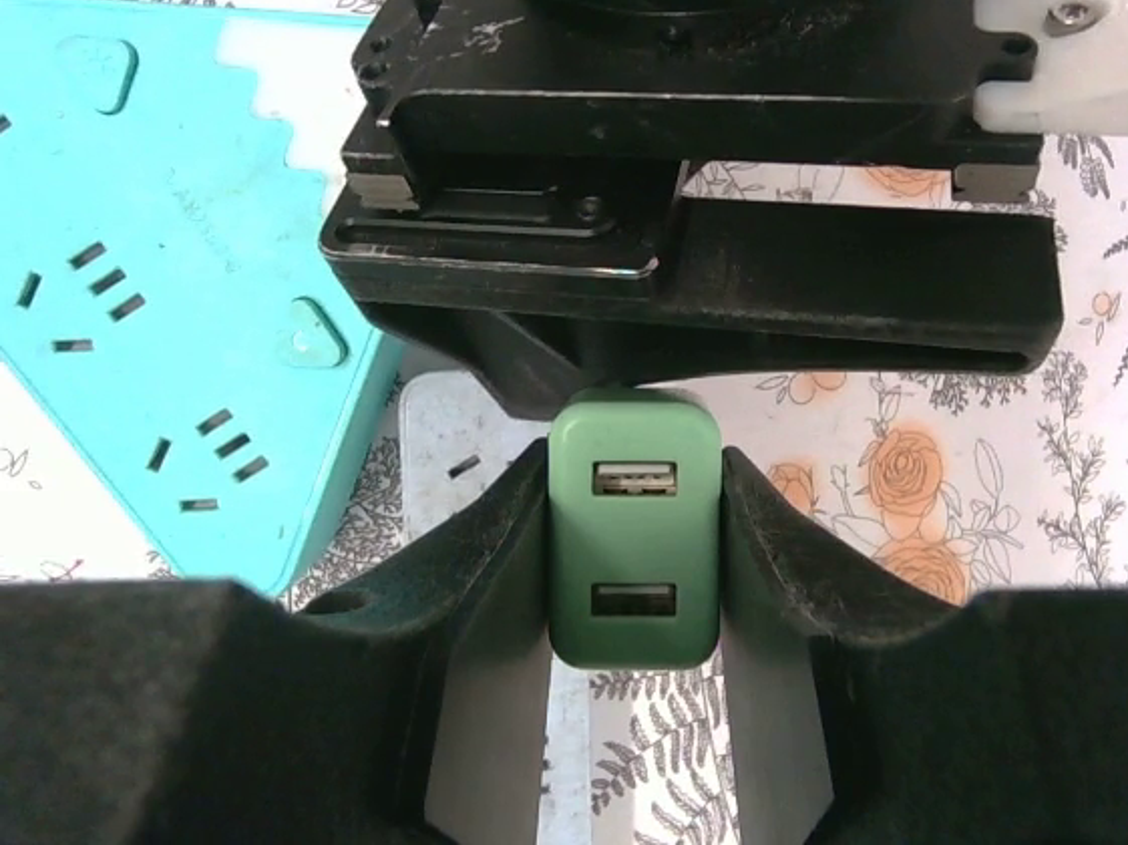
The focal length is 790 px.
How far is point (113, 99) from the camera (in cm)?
15.5
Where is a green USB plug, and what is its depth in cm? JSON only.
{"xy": [636, 461], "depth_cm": 11.0}
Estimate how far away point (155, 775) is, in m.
0.029
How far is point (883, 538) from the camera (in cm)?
24.9
